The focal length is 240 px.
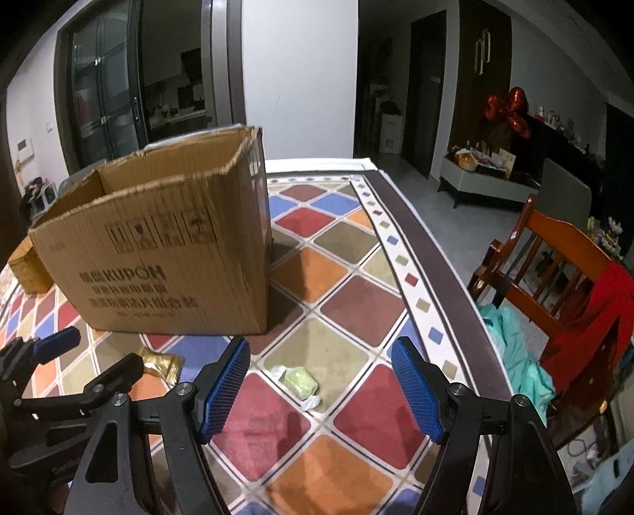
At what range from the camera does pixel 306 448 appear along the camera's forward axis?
14.0 cm

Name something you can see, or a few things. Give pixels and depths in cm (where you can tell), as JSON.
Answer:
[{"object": "clear wrapper", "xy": [299, 381]}, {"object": "gold candy", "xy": [160, 363], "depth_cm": 17.2}, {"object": "box", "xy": [166, 246], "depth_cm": 12.9}, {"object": "wooden chair", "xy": [555, 273]}]

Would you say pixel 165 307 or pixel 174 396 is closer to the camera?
pixel 174 396

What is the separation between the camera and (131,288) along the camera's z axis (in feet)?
0.49

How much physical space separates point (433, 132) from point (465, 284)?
183.4cm

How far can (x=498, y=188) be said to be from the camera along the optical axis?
175.0 cm

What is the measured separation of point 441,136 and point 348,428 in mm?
2631

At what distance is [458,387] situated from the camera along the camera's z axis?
0.240 ft

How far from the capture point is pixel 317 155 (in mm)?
1264

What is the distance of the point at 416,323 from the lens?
21.9 cm

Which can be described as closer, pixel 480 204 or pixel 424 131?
pixel 480 204

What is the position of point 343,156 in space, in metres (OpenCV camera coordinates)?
(0.132, -0.664, 1.278)

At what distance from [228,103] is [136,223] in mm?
1407

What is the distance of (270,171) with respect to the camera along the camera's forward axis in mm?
514

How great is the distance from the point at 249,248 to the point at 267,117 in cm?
125.2

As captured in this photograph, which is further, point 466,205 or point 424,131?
point 424,131

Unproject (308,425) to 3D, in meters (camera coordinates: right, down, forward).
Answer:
(-0.009, 0.111, 0.153)

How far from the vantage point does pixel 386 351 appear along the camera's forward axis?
19.8 cm
